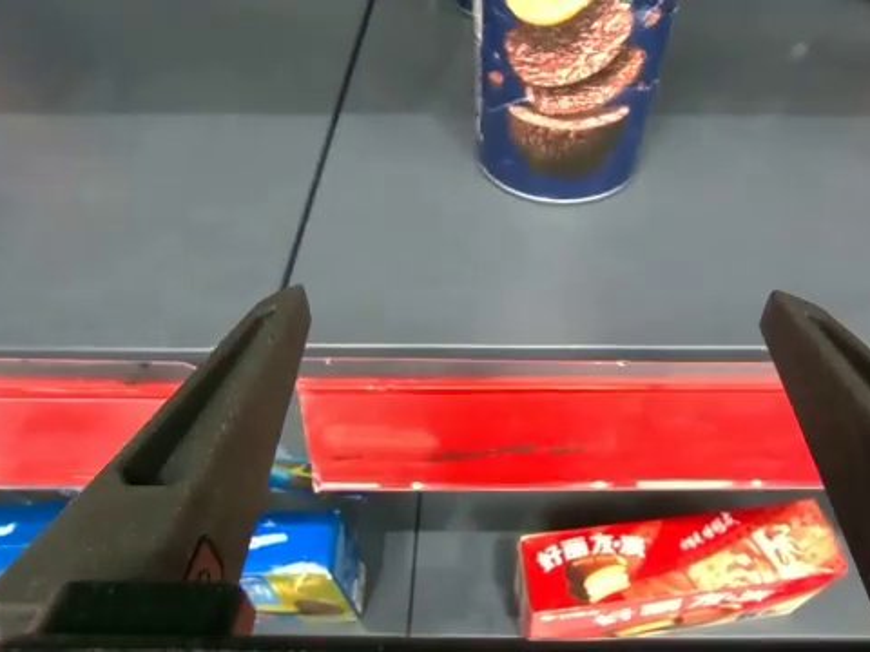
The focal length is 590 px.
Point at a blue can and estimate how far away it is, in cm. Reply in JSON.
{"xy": [570, 53], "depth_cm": 18.1}
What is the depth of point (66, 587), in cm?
6.0
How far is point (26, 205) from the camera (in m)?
0.226
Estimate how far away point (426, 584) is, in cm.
53.9
